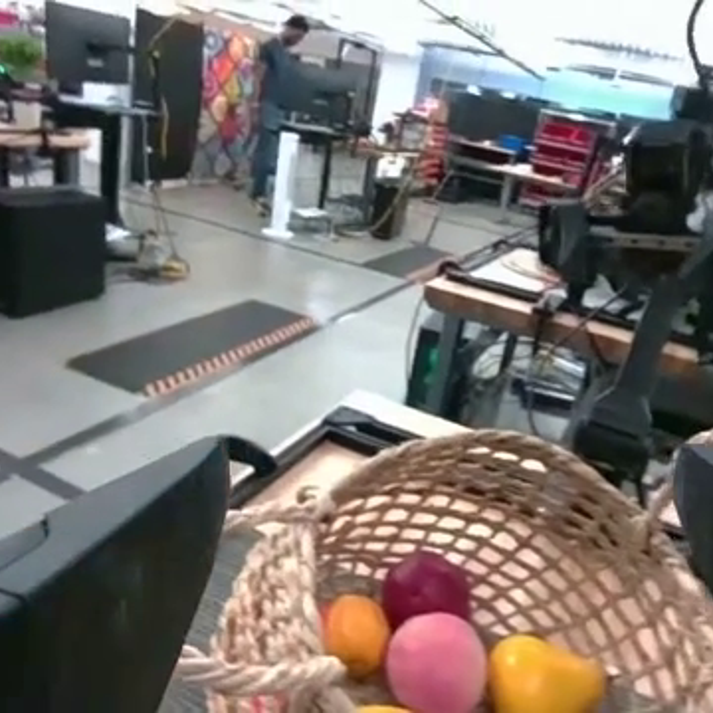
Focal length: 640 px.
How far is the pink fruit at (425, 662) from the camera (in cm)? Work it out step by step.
Real size ≈ 7.4 cm
Endpoints: (387, 662), (486, 662)
Apparent size = 486 − 387 = 99 px
Distance = focal length × real size / apparent size = 640 × 7.4 / 99 = 47.8 cm
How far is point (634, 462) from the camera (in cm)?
74.6
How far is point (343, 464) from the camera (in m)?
0.851
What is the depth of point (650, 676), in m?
0.481
